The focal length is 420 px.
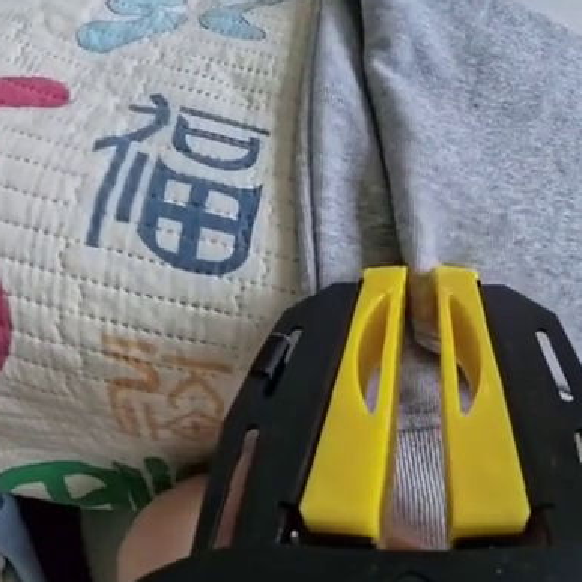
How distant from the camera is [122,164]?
17.4cm

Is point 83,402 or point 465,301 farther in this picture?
point 83,402

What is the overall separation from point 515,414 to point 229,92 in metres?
0.196

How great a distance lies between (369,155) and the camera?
7.40 inches

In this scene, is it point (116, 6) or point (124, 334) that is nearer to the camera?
point (124, 334)

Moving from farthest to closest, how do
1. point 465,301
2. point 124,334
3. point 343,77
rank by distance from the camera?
point 343,77
point 124,334
point 465,301

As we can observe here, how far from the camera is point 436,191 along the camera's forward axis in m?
0.177

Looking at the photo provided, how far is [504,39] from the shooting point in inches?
8.62

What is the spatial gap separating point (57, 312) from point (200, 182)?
78mm

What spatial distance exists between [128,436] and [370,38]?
0.780ft

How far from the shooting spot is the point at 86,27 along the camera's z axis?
0.193 meters

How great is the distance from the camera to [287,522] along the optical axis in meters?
0.067

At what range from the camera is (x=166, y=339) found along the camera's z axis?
0.167m

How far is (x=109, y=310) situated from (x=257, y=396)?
0.099m

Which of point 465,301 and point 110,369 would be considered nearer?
point 465,301

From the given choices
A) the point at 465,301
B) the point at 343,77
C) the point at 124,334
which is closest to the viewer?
the point at 465,301

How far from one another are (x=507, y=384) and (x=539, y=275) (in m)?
0.137

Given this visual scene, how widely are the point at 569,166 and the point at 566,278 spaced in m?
0.073

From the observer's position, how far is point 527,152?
19.9 centimetres

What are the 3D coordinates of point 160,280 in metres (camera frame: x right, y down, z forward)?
(-0.051, -0.004, 0.166)

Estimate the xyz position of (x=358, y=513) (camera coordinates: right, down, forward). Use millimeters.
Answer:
(9, 36, 64)

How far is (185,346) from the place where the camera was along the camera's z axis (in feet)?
0.554

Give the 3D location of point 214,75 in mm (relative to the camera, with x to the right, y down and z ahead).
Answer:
(-45, -108, 204)
